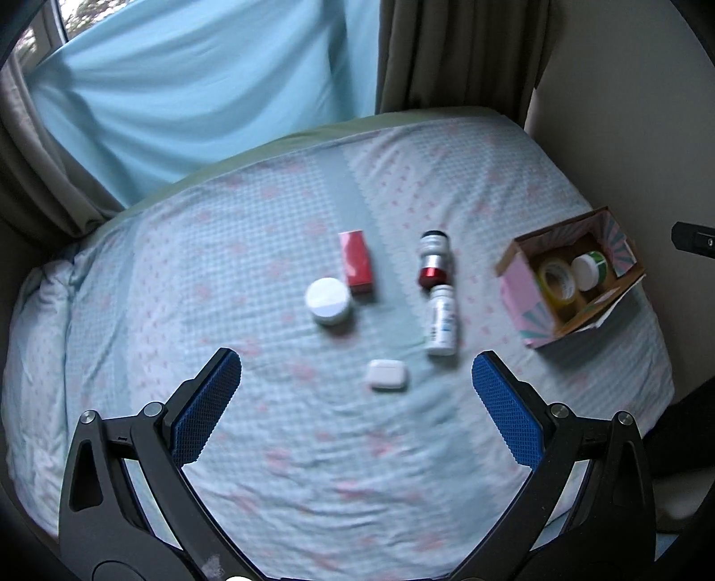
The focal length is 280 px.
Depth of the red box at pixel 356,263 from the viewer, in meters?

0.453m

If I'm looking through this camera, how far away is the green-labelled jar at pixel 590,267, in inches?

14.8in

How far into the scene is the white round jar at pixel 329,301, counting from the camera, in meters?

0.425m

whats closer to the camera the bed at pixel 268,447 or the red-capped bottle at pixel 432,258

The bed

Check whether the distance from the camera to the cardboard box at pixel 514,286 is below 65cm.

Yes

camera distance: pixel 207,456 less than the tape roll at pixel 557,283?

Yes

